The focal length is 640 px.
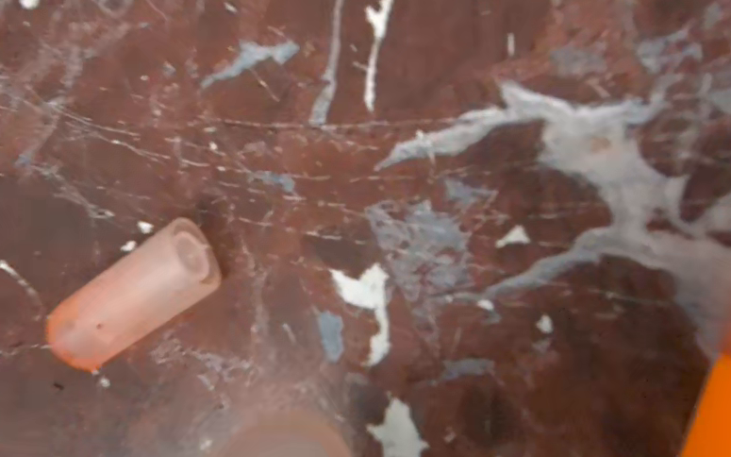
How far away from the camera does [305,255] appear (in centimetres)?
12.2

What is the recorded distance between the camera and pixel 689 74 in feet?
0.338

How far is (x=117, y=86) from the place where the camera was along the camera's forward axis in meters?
0.136

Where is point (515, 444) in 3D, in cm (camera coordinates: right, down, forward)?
(2.3, 3.3, 11.1)

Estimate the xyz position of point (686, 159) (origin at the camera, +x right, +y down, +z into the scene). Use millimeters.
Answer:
(47, -10, 103)

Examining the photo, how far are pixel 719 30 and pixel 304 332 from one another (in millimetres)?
81

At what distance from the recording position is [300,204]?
12.3 centimetres

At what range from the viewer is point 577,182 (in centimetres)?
10.8

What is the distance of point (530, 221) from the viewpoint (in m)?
0.110

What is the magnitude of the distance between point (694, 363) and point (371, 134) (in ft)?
0.197

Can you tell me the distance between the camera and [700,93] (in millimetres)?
103

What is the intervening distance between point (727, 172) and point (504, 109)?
1.28 inches

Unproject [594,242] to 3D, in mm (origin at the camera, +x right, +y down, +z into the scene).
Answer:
(35, 2, 107)

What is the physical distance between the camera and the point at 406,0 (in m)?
0.116

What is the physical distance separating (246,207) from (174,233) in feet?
0.050

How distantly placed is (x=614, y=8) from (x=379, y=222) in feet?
0.162

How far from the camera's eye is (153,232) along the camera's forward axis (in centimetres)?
13.3

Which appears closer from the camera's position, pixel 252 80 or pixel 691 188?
pixel 691 188

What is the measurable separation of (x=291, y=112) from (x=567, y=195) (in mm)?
51
